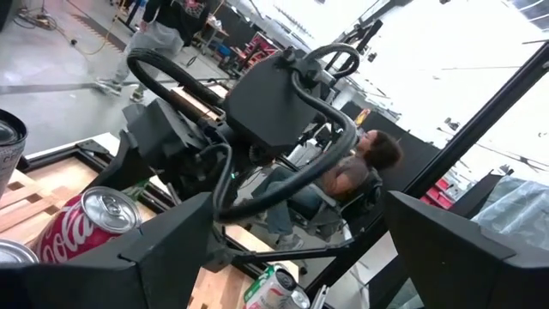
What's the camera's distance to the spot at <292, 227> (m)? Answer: 2.15 m.
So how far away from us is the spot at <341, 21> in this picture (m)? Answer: That's 4.72 m.
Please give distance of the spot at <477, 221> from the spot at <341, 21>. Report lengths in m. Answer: Roughly 3.86 m.
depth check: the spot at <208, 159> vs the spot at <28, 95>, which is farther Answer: The spot at <28, 95> is further away.
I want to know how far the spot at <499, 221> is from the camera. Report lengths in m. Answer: The depth is 2.00 m.
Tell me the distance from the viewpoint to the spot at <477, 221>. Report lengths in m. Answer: The depth is 2.11 m.
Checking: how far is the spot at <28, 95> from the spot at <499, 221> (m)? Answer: About 3.73 m, straight-line.
